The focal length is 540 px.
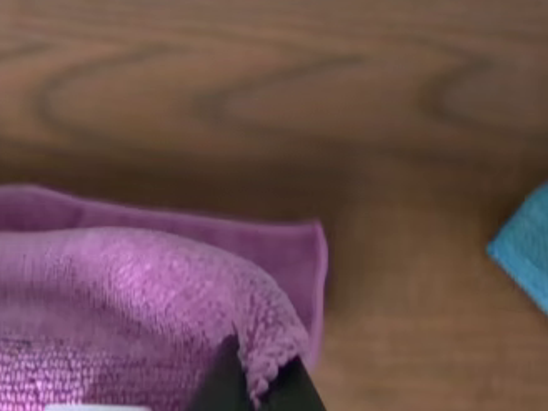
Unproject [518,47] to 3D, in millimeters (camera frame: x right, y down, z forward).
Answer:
(146, -95, 322)

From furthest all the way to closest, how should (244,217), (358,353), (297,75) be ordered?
(297,75)
(244,217)
(358,353)

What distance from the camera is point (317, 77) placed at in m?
0.323

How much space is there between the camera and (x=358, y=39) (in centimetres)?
33.0

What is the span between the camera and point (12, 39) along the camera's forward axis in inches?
13.54

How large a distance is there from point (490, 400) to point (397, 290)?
66 mm

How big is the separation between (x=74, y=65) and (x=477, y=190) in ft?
0.832

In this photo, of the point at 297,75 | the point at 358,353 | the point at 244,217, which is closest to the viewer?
the point at 358,353

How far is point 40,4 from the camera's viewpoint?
0.351 metres

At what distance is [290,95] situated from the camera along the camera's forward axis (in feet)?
1.051

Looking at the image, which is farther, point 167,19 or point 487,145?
point 167,19

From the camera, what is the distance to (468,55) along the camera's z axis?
322 millimetres

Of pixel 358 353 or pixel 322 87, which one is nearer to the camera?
pixel 358 353

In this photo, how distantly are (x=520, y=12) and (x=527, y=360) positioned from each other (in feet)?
0.668

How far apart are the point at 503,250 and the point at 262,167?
13.4cm

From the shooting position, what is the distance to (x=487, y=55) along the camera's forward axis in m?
0.321

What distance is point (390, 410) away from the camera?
0.882 feet

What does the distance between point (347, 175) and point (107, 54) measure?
170mm

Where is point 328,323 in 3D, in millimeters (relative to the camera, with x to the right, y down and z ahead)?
(28, 60, 282)

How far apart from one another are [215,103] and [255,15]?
0.219 feet

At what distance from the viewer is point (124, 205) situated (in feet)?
1.002

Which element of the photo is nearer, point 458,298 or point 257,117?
point 458,298

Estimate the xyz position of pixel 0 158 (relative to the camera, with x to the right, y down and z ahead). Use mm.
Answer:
(-165, -28, 319)
